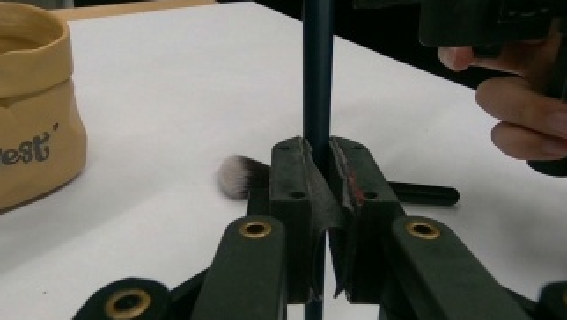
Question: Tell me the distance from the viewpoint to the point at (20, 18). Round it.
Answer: 18 cm.

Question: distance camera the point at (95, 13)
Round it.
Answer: 46 cm.

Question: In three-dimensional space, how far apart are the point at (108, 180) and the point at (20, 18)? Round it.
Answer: 9 cm.

